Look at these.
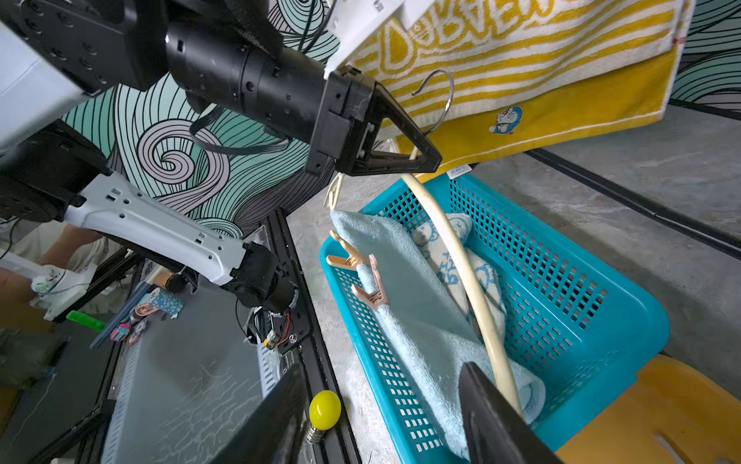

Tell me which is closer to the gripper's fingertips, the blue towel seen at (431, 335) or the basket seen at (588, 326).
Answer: the blue towel
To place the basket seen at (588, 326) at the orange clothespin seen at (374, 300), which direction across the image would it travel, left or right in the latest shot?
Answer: left
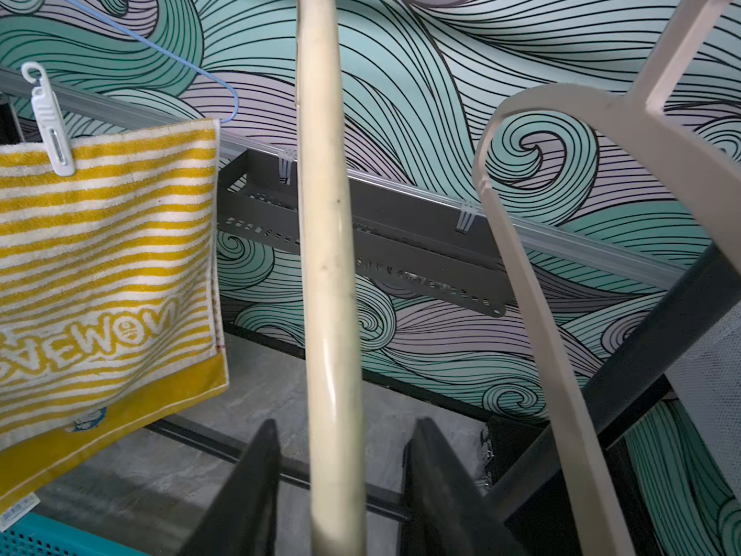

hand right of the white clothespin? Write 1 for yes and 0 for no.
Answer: 1
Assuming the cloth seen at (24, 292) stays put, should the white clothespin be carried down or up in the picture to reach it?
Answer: down
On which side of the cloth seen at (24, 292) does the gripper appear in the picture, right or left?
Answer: right
